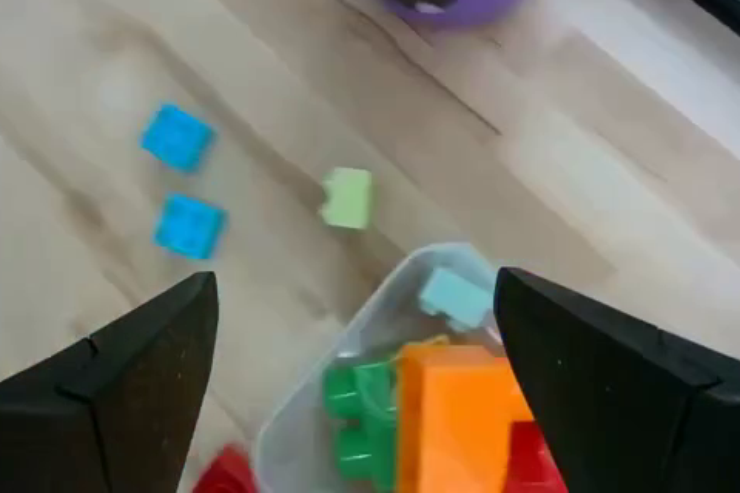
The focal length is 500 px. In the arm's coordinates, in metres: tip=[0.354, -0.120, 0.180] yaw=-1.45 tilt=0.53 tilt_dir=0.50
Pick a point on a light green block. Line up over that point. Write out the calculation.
Light green block: at (344, 213)
Where the gripper would land: (407, 289)
Gap right in the picture ≈ -0.030 m
Gap up in the picture ≈ 0.041 m
Picture right, in the arm's axes = (cos(yaw), sin(yaw)) = (cos(-1.45), sin(-1.45)) = (0.121, -0.993)
Picture up, in the arm's axes = (-sin(yaw), cos(yaw)) = (0.993, 0.121)
Move = gap right · picture right + gap up · picture up = -0.030 · (0.121, -0.993) + 0.041 · (0.993, 0.121) = (0.037, 0.035) m
New position = tip + move = (0.354, -0.120) + (0.037, 0.035) = (0.391, -0.085) m
Length of the move = √(0.037² + 0.035²) = 0.051 m
Already lined up (within 0.02 m)? 0.051 ≥ 0.02, so no
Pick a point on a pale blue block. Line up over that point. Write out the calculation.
Pale blue block: at (450, 298)
Where the gripper would land: (407, 289)
Gap right in the picture ≈ 0.024 m
Gap up in the picture ≈ -0.004 m
Picture right, in the arm's axes = (cos(yaw), sin(yaw)) = (cos(-1.45), sin(-1.45)) = (0.121, -0.993)
Picture up, in the arm's axes = (-sin(yaw), cos(yaw)) = (0.993, 0.121)
Move = gap right · picture right + gap up · picture up = 0.024 · (0.121, -0.993) + (-0.004) · (0.993, 0.121) = (-0.001, -0.024) m
New position = tip + move = (0.354, -0.120) + (-0.001, -0.024) = (0.353, -0.144) m
Length of the move = √((-0.001)² + (-0.024)²) = 0.024 m
Already lined up (within 0.02 m)? 0.024 ≥ 0.02, so no
